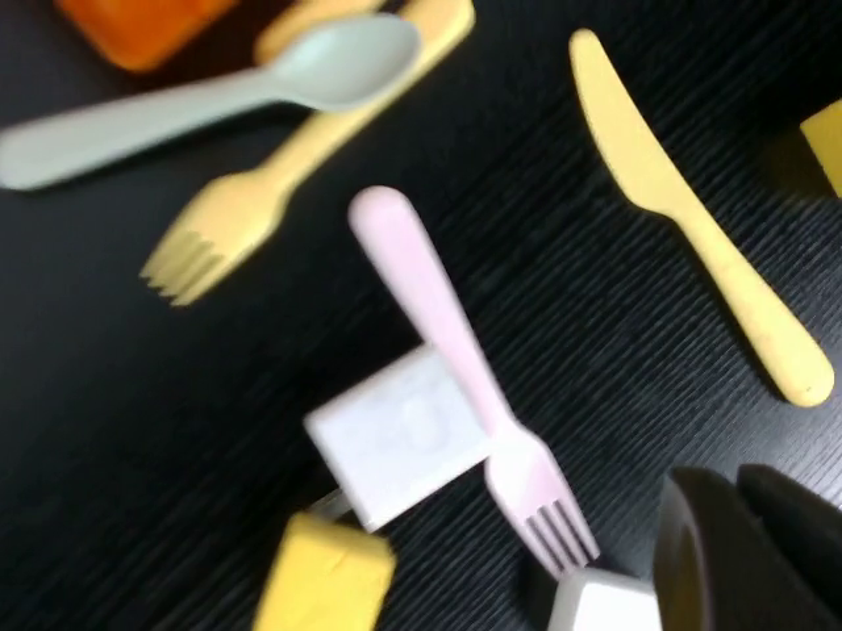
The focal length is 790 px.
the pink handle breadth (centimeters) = 2
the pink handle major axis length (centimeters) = 10
